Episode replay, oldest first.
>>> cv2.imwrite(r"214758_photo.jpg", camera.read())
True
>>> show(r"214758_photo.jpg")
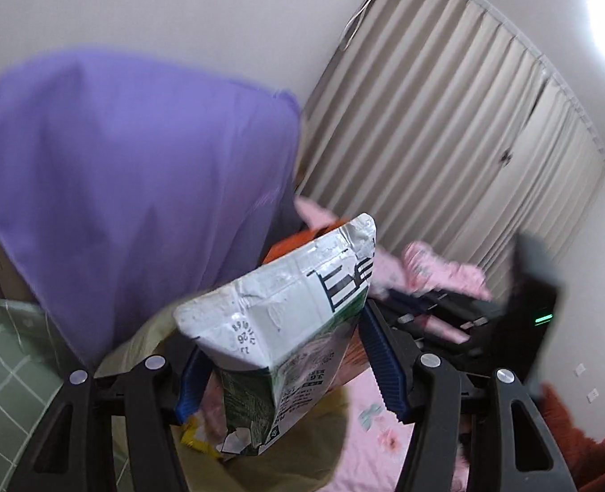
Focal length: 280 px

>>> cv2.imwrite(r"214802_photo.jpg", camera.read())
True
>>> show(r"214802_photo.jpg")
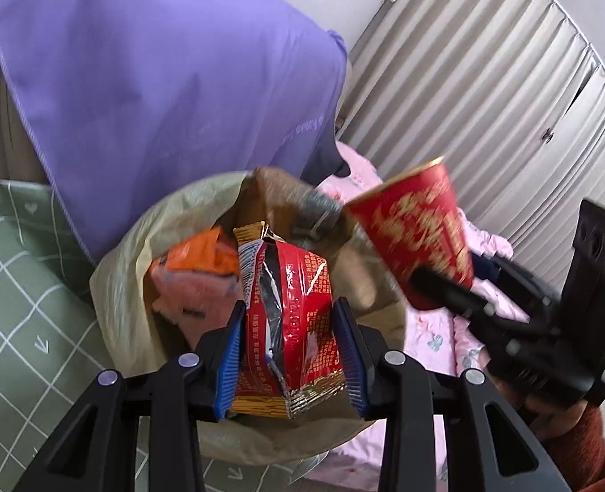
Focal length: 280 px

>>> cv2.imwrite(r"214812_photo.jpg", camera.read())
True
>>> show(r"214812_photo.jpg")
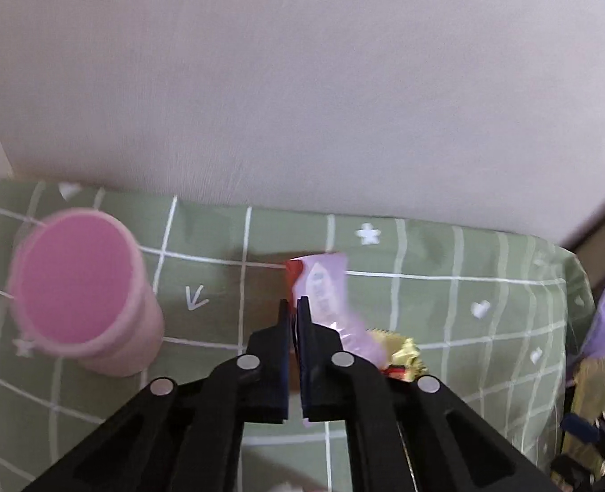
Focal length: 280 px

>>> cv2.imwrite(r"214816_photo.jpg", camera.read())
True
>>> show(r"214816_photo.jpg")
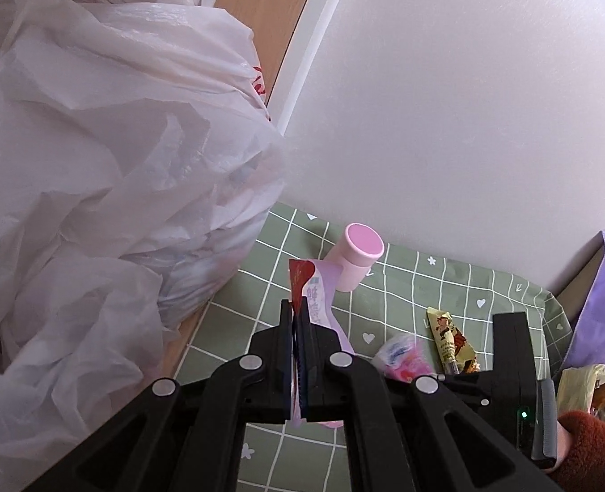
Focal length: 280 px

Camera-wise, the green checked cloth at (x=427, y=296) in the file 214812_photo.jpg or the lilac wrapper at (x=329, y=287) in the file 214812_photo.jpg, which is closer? Looks like the lilac wrapper.
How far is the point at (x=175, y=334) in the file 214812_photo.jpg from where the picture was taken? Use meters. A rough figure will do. That's 0.12 metres.
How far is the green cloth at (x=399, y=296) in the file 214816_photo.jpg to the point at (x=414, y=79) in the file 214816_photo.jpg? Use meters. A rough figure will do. About 0.26 metres, straight-line.
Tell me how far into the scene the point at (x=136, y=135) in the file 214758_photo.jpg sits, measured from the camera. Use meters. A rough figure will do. Depth: 0.21 metres.
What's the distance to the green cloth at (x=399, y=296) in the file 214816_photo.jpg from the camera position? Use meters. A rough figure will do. 0.33 metres, roughly.
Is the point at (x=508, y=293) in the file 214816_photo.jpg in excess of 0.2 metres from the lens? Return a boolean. True
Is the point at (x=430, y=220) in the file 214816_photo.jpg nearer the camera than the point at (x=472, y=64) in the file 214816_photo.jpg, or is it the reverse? It's the point at (x=472, y=64) in the file 214816_photo.jpg.
